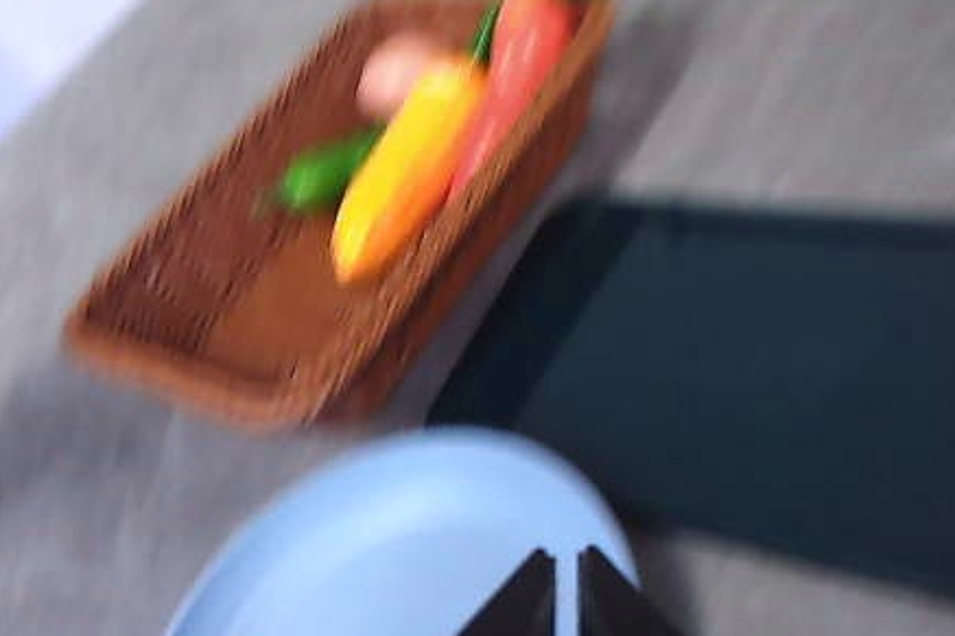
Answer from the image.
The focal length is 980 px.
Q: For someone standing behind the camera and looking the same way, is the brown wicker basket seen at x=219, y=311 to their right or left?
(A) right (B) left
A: (B)
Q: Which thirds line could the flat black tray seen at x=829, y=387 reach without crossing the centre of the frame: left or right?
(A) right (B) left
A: (A)
